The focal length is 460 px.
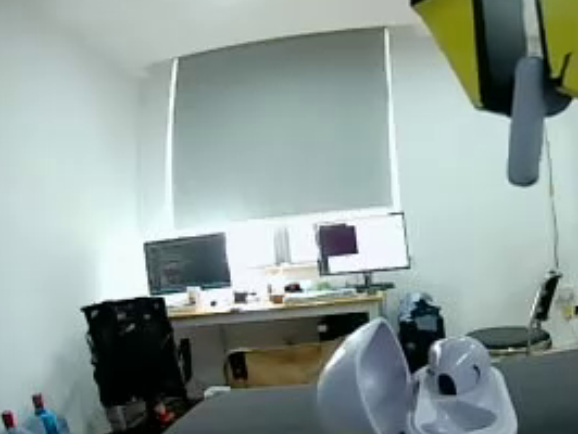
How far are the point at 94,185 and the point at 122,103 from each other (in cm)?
68.4

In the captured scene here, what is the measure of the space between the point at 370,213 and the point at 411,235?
0.29 m

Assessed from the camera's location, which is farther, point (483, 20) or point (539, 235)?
point (539, 235)

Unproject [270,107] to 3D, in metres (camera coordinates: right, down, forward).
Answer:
(-0.154, -0.724, 3.034)

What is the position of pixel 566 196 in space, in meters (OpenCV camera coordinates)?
(1.730, -0.166, 2.519)

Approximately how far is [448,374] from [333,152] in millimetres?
2847

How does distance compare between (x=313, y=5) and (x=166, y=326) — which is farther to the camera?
(x=313, y=5)

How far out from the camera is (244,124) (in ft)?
10.05

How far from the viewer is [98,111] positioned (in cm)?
287.9

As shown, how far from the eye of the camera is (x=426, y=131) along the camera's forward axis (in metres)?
2.78

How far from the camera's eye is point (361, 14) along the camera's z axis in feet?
9.17

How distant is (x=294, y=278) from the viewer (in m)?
2.81

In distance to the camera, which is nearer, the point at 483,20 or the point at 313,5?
the point at 483,20

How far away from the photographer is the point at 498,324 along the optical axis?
2.54 metres

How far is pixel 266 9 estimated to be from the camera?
107.51 inches

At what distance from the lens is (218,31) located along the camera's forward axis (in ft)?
9.67

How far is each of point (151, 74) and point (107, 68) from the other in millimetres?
430
